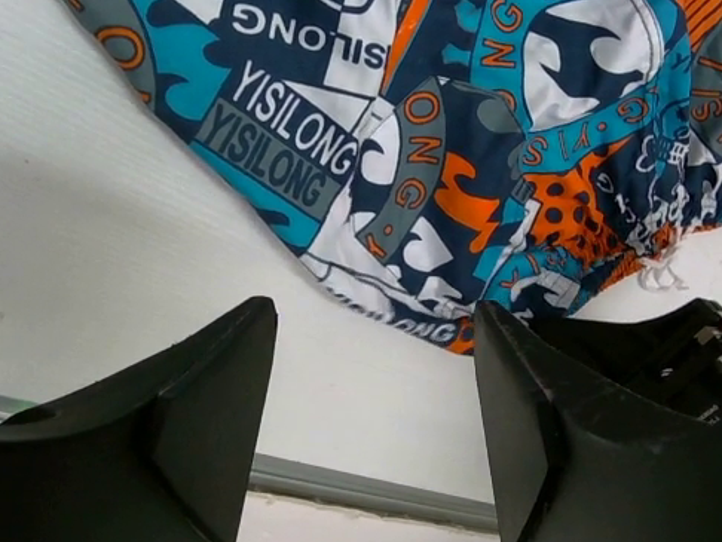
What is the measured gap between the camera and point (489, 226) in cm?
35.2

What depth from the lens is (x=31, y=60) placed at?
0.258 meters

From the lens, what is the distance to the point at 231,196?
31.9 centimetres

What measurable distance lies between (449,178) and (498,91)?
57mm

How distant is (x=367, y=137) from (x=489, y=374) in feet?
0.699

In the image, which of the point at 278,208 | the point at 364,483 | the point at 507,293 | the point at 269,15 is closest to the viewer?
the point at 269,15

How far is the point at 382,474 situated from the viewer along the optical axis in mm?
465

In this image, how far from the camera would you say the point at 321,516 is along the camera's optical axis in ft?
1.495

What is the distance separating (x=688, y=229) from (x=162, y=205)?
37.4 cm

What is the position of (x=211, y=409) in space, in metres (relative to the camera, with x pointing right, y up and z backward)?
(-0.026, -0.024, -0.104)

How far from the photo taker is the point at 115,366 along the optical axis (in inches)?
13.40

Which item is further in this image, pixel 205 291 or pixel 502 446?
pixel 205 291

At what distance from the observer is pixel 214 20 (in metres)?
0.264

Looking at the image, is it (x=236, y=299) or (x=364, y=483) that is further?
(x=364, y=483)

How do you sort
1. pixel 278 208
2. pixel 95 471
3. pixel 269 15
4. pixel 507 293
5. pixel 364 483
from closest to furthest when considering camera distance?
pixel 95 471 < pixel 269 15 < pixel 278 208 < pixel 507 293 < pixel 364 483

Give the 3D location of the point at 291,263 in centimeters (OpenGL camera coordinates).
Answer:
(-4.1, 0.5, -35.0)

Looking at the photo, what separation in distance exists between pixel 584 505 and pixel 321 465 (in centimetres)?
39.5

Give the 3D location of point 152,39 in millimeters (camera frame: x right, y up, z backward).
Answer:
(-93, 104, -261)

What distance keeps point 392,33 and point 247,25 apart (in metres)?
0.074

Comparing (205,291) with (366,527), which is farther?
(366,527)

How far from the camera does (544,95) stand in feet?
1.090

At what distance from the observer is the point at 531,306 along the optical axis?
40.2cm

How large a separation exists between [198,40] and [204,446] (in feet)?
0.715
